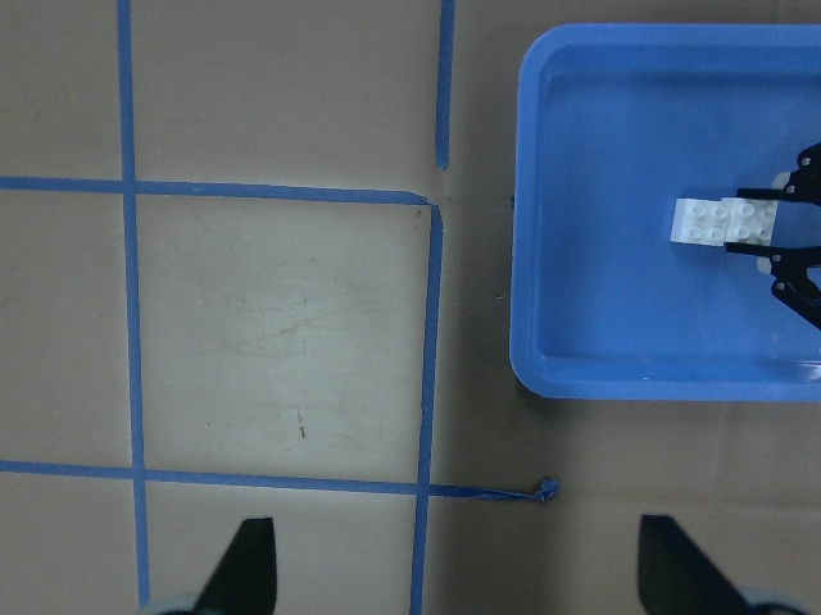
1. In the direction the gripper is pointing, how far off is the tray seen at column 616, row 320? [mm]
Roughly 312 mm
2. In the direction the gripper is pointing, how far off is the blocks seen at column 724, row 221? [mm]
Roughly 285 mm
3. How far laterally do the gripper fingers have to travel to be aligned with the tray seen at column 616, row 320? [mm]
Right by 144 mm
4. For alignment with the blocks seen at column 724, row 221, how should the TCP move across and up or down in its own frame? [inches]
Right by 8.3 in, up by 3.6 in
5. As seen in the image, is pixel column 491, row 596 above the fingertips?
No
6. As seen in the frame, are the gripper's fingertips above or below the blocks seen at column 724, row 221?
Below
